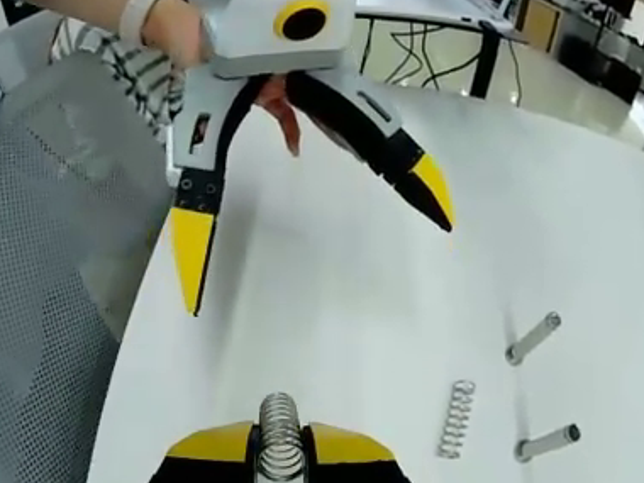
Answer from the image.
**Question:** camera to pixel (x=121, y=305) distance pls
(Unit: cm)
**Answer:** 26.2

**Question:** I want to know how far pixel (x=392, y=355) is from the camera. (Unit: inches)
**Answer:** 9.3

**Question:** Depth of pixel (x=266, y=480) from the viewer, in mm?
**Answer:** 175

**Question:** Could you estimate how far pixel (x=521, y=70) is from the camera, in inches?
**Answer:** 112.7

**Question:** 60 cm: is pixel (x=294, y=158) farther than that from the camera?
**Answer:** No

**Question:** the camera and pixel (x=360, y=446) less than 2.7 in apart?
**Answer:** No

